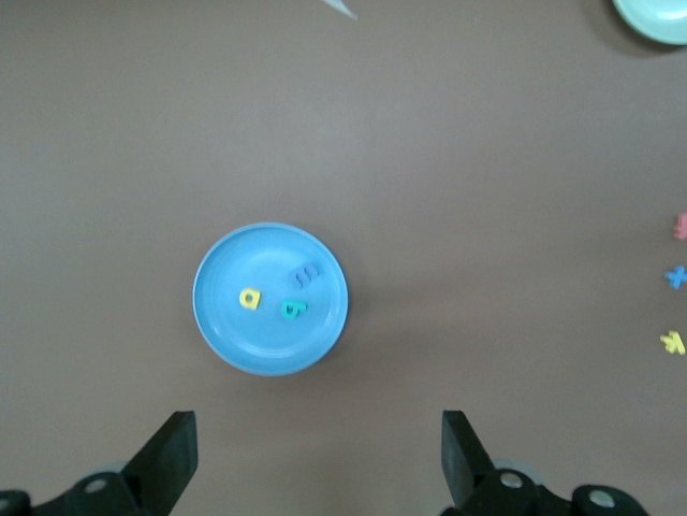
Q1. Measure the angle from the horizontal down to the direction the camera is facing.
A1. 82°

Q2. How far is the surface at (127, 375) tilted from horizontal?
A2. 0°

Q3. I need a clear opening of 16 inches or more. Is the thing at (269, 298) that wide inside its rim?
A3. no

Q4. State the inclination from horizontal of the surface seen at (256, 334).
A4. 3°

